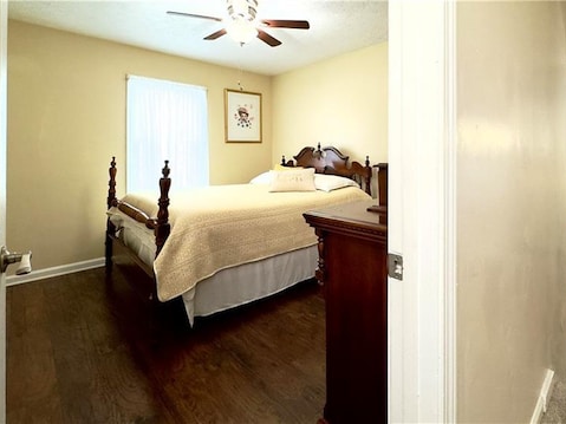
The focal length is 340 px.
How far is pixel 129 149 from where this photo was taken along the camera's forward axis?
13.5ft

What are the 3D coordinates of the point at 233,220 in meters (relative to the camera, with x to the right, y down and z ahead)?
(-0.36, 0.06, 2.58)

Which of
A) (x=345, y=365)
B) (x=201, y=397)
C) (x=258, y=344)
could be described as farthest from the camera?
(x=258, y=344)

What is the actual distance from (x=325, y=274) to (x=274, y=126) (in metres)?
4.31

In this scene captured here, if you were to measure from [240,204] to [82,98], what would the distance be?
234 cm

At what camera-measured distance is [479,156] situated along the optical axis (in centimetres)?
85

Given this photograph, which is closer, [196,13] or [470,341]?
[470,341]

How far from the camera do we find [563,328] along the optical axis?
1852 mm

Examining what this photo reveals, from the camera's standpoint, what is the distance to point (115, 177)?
3.83 m

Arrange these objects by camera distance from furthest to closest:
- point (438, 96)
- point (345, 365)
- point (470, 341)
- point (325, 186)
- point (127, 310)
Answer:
point (325, 186)
point (127, 310)
point (345, 365)
point (470, 341)
point (438, 96)

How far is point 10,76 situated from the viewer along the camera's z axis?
11.2 feet

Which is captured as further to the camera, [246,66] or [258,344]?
[246,66]

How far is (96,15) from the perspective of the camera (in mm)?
3265

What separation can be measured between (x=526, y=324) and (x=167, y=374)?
1.79 m

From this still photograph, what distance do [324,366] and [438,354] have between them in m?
1.34

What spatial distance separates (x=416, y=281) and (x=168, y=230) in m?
1.93

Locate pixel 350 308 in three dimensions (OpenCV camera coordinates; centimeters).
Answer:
(26, 36, 125)

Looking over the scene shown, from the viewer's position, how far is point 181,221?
2376 millimetres

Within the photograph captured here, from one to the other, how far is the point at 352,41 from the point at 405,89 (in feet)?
11.2

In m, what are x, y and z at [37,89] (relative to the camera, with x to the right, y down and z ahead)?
(-2.38, -1.20, 3.56)

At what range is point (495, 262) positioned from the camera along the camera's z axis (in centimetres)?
96

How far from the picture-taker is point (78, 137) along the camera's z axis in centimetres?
383

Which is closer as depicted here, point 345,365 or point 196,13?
point 345,365
